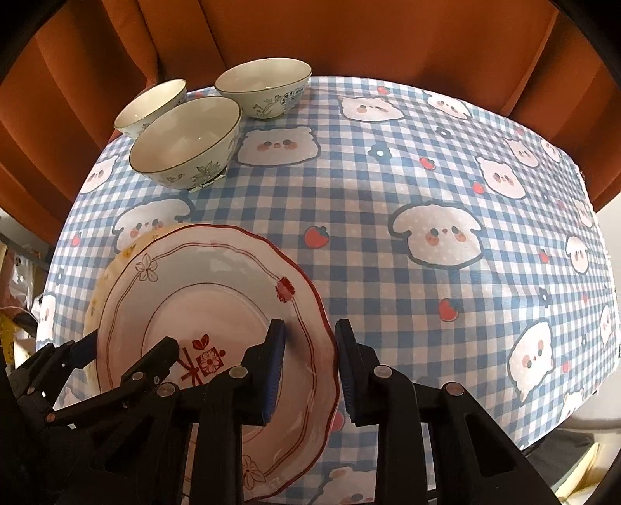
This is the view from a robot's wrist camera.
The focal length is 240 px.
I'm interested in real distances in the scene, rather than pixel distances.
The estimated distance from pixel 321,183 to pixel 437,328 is 0.185 m.
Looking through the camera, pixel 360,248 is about 0.216 m away.
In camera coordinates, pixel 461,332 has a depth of 0.186 m.
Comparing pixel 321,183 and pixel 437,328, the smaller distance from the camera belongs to pixel 437,328.
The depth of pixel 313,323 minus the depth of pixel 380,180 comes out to -0.131 m.
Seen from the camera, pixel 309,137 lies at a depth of 0.272 m.
